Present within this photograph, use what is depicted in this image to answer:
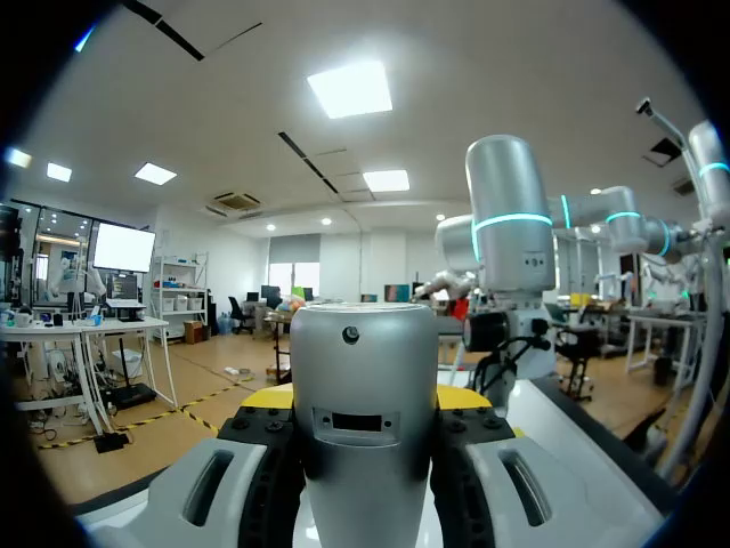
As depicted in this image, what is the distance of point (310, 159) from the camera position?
2.660m

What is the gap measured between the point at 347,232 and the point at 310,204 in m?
1.458

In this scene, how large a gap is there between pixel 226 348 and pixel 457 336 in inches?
143.43

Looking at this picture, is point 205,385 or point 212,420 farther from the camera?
point 205,385

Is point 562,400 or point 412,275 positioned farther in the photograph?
point 412,275

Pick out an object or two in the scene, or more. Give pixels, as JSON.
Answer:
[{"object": "probe", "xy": [365, 388]}]

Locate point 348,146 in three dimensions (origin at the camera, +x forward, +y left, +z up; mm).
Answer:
(2435, 251, 1542)

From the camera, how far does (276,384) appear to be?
2.350m

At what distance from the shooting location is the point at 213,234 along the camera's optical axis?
178.81 inches

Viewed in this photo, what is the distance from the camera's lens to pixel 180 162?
6.945 ft

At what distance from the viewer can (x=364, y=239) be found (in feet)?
18.029

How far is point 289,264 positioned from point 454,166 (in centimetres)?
448.9

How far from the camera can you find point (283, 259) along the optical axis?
581.8 cm

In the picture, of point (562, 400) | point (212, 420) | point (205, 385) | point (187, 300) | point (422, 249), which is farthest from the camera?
point (422, 249)

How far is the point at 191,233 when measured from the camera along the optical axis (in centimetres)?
393.6

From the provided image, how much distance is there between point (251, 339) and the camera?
4353 mm

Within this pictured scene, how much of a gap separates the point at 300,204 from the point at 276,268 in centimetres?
224.4

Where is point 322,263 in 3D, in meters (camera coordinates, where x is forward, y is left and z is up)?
(5.648, 1.144, 0.454)
